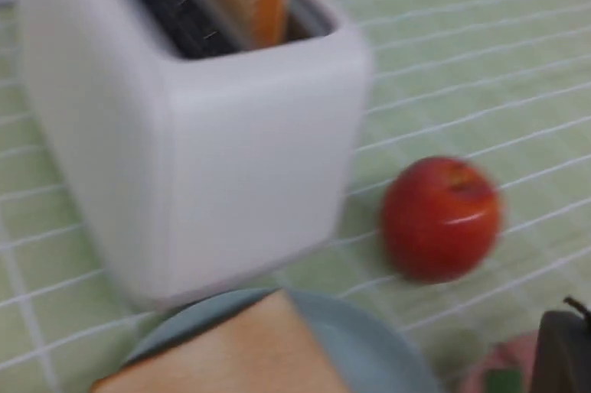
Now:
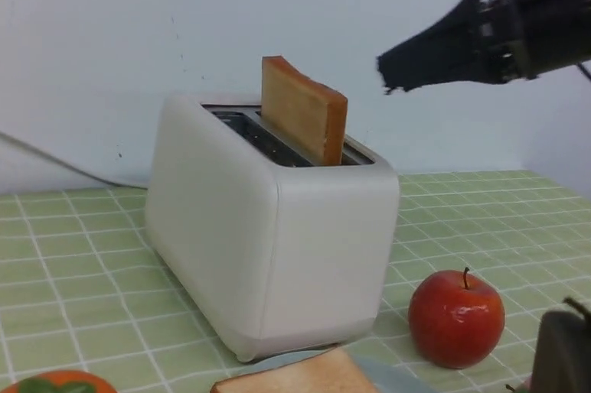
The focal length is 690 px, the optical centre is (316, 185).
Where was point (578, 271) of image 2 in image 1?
out of view
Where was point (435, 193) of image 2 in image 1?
out of view
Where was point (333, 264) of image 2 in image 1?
[267, 188]
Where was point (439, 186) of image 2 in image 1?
out of view
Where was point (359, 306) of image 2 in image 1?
[309, 223]
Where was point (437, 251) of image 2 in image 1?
[427, 85]
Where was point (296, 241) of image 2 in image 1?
[206, 174]
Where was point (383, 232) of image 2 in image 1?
[341, 137]
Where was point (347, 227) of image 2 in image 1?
[284, 141]
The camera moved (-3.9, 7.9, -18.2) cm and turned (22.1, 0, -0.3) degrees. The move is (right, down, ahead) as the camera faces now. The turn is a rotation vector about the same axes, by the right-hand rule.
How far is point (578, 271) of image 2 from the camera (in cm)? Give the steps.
Same point in image 1: out of view, so can't triangulate
Depth by eye ~ 86.2 cm
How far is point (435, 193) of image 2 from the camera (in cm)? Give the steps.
Same point in image 1: out of view, so can't triangulate
Depth by eye ~ 101.0 cm
